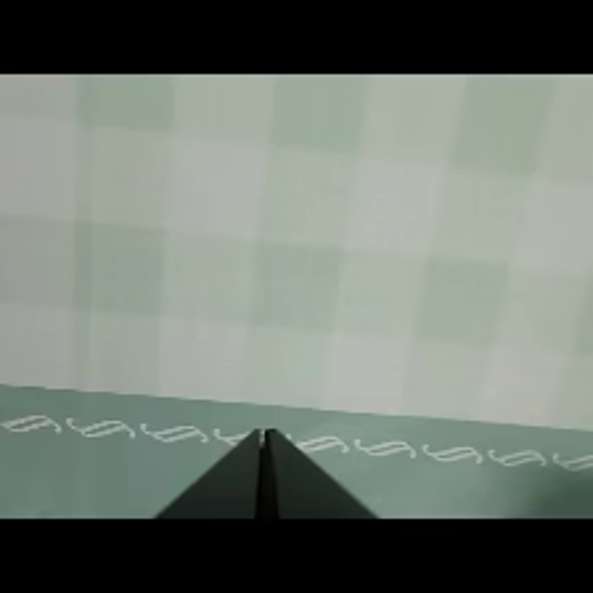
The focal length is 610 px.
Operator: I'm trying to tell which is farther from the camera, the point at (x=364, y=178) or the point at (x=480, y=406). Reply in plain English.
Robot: The point at (x=480, y=406) lies farther out.
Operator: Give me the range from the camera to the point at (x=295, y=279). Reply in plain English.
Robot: Roughly 28.5 cm from the viewpoint.
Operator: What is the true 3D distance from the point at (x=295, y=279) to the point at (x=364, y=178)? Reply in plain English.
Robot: Close to 5.5 cm.
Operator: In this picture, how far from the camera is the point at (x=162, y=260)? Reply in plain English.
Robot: About 27.9 cm from the camera.
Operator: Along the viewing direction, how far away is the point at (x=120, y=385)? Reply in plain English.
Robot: It's 29.6 cm away.
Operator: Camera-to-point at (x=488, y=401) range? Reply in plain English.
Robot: 31.3 cm, roughly.
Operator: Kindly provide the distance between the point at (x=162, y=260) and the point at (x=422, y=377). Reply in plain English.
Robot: About 14.1 cm.
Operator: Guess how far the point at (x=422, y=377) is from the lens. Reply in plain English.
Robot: 30.7 cm from the camera.
